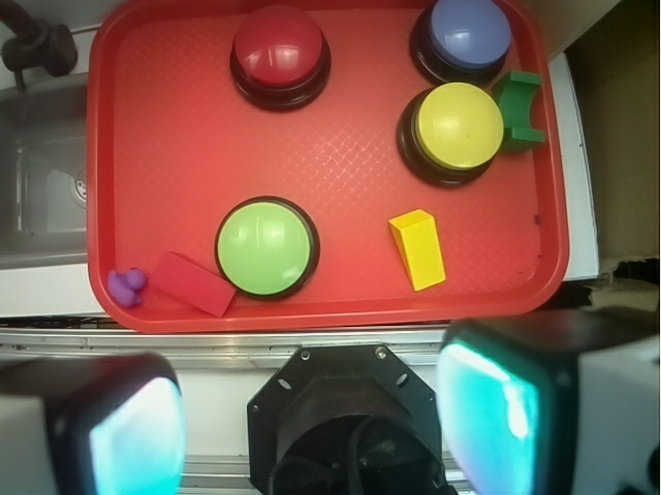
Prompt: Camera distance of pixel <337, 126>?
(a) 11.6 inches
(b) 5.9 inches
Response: a

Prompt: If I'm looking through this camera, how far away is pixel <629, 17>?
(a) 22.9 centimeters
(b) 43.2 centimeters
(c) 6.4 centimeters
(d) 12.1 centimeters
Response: a

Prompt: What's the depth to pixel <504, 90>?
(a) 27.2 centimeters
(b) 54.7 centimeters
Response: a

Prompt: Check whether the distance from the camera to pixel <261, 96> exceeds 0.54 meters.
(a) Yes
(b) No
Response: b

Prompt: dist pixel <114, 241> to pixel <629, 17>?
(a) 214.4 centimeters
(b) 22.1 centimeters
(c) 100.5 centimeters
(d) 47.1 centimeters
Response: d

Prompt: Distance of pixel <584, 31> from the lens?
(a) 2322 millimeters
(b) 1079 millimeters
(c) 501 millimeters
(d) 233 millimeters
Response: d

